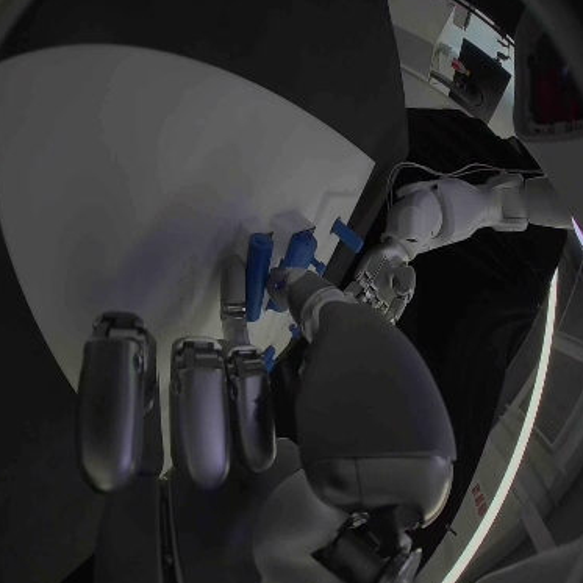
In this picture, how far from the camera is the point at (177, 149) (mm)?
~65 millimetres
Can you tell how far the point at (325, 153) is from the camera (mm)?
~161 millimetres
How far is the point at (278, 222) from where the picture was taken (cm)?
~14.3 centimetres
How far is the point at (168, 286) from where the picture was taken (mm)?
~93 millimetres
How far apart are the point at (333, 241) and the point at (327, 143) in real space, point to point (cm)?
~17.4 centimetres
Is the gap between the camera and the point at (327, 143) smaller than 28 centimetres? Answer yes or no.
yes
